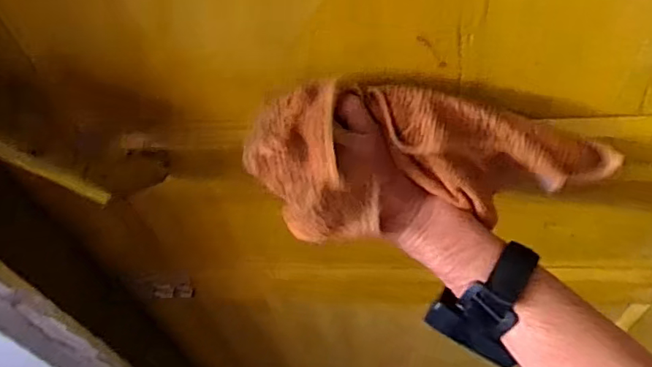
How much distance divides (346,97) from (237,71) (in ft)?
0.269

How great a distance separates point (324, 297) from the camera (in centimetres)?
65.0

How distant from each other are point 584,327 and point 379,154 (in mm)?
166

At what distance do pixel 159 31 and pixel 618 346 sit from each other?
345 mm

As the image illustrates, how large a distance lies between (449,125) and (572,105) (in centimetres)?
9.9

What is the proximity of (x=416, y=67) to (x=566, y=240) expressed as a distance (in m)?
0.273

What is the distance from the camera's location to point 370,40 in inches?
13.84

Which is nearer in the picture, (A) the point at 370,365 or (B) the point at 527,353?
(B) the point at 527,353

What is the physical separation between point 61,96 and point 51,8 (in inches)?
2.96

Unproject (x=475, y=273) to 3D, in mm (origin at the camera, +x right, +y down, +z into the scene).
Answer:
(99, 59, 365)

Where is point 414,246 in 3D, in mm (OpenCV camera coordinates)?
(62, 44, 387)

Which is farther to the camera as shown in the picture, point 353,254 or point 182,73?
point 353,254

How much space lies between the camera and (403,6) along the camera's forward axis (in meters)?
0.332

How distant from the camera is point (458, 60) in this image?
363 mm

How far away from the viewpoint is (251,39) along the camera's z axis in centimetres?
36.0

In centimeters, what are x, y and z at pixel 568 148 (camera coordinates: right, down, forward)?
(16.6, -2.4, 37.8)

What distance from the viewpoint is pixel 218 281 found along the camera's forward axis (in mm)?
659

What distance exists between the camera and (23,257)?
73.1 centimetres

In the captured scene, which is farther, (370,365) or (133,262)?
(370,365)

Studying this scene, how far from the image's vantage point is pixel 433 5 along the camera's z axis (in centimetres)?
33.1

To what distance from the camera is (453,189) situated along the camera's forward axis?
1.224 ft

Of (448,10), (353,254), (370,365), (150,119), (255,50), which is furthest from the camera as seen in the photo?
(370,365)

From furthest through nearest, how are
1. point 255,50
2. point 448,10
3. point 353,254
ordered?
point 353,254 > point 255,50 > point 448,10
